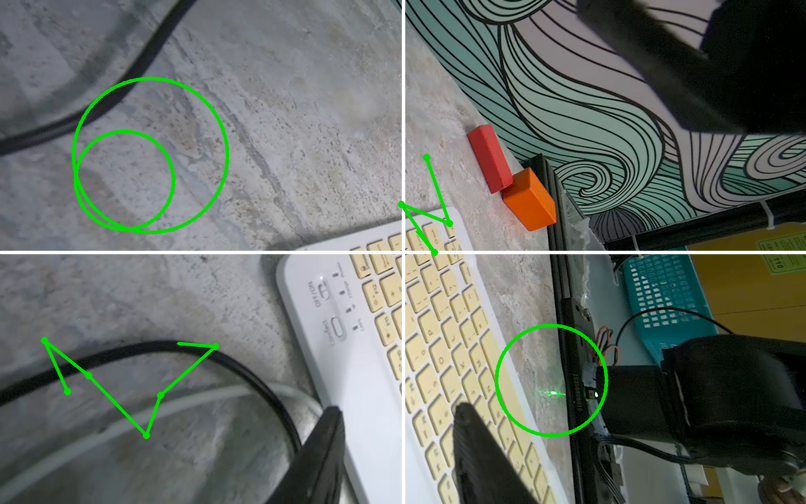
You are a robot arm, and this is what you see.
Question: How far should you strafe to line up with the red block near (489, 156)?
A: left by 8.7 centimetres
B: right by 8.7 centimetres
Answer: B

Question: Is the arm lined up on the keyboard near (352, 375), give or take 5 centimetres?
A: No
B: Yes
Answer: B

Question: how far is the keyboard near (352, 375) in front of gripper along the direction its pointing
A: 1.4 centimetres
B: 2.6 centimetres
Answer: B

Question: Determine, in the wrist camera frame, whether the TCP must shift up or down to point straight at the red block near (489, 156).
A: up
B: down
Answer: A

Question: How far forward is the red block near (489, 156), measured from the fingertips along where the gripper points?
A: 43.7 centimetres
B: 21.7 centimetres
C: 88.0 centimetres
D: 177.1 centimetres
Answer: B

